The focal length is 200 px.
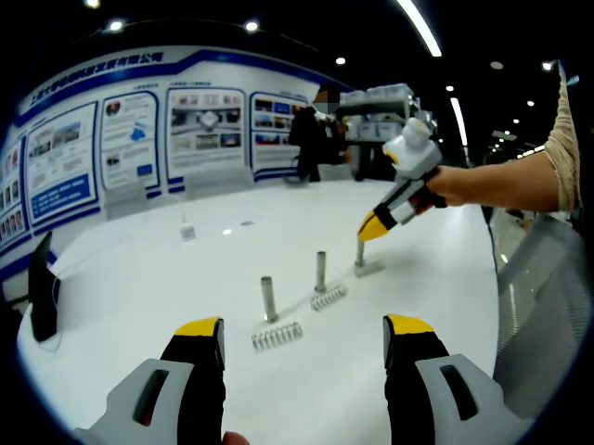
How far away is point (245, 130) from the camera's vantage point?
2.081 meters

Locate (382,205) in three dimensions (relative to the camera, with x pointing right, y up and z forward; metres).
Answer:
(0.134, 0.036, 0.297)

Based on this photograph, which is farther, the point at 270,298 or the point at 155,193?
the point at 155,193

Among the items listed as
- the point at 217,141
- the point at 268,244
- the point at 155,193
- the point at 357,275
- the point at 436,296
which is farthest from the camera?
the point at 217,141

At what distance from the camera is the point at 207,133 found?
5.932 feet

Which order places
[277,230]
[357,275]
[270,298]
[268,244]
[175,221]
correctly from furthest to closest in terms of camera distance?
[175,221] > [277,230] > [268,244] > [357,275] > [270,298]

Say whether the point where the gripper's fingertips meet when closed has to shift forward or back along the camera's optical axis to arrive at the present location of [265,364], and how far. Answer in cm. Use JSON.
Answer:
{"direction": "forward", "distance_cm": 3.5}

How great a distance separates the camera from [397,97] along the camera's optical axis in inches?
70.07

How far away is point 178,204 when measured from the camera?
2.752 ft

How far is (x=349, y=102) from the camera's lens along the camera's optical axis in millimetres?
2434

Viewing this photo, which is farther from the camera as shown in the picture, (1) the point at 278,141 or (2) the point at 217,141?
(1) the point at 278,141

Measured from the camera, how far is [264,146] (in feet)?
7.533

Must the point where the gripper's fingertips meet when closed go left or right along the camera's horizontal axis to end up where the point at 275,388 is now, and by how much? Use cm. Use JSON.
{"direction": "left", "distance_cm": 2.5}

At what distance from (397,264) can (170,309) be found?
369 millimetres

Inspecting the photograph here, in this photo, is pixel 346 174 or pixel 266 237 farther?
pixel 346 174

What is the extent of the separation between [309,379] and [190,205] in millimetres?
882

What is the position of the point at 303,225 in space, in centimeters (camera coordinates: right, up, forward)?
(0.8, 0.5, 52.2)

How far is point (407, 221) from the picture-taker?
25.6cm

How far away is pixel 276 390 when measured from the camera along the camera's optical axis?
0.407 ft

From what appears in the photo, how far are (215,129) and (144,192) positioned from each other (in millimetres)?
1034

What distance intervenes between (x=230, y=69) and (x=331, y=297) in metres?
2.601

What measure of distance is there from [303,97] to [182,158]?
1906 mm

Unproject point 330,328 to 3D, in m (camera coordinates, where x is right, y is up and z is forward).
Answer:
(0.034, -0.112, 0.196)

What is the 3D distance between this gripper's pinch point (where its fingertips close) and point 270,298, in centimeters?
8.9

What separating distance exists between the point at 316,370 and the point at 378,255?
10.26 inches

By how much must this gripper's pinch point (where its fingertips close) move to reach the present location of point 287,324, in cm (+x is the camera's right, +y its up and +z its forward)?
(-1.8, -5.1, 8.9)

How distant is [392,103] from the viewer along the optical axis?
6.310 ft
